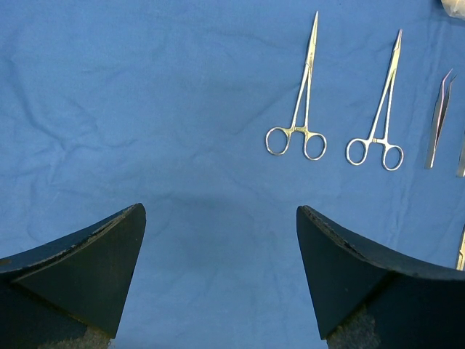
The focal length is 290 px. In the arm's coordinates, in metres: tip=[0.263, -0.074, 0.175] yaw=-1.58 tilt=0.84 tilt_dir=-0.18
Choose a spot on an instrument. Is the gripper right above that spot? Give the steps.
Instrument: at (304, 130)
Going straight down, the gripper lands at: (199, 184)
Gap right in the picture ≈ 0.114 m
Gap up in the picture ≈ 0.059 m
Picture right, in the arm's axes = (cos(yaw), sin(yaw)) = (cos(-1.58), sin(-1.58)) = (-0.009, -1.000)
Picture up, in the arm's axes = (-sin(yaw), cos(yaw)) = (1.000, -0.009)
Move = gap right × picture right + gap up × picture up = 0.114 × (-0.009, -1.000) + 0.059 × (1.000, -0.009) = (0.058, -0.115) m
Goal = tip + move = (0.263, -0.074) + (0.058, -0.115) = (0.321, -0.189) m
Length of the move = √(0.058² + (-0.115)²) = 0.129 m
Lined up (within 0.02 m)? 0.129 ≥ 0.02, so no
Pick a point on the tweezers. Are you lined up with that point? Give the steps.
Tweezers: at (443, 98)
Going straight down, the gripper lands at: (199, 184)
Gap right in the picture ≈ 0.293 m
Gap up in the picture ≈ 0.103 m
Picture right, in the arm's axes = (cos(yaw), sin(yaw)) = (cos(-1.58), sin(-1.58)) = (-0.009, -1.000)
Picture up, in the arm's axes = (-sin(yaw), cos(yaw)) = (1.000, -0.009)
Move = gap right × picture right + gap up × picture up = 0.293 × (-0.009, -1.000) + 0.103 × (1.000, -0.009) = (0.100, -0.294) m
Goal = tip + move = (0.263, -0.074) + (0.100, -0.294) = (0.363, -0.368) m
Length of the move = √(0.100² + (-0.294)²) = 0.311 m
Lined up (within 0.02 m)? 0.311 ≥ 0.02, so no
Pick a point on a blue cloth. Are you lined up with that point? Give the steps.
Blue cloth: at (146, 102)
Going straight down, the gripper lands at: (199, 184)
Gap right in the picture ≈ -0.055 m
Gap up in the picture ≈ 0.082 m
Picture right, in the arm's axes = (cos(yaw), sin(yaw)) = (cos(-1.58), sin(-1.58)) = (-0.009, -1.000)
Picture up, in the arm's axes = (-sin(yaw), cos(yaw)) = (1.000, -0.009)
Move = gap right × picture right + gap up × picture up = -0.055 × (-0.009, -1.000) + 0.082 × (1.000, -0.009) = (0.082, 0.054) m
Goal = tip + move = (0.263, -0.074) + (0.082, 0.054) = (0.345, -0.020) m
Length of the move = √(0.082² + 0.054²) = 0.098 m
Lined up (within 0.02 m)? 0.098 ≥ 0.02, so no
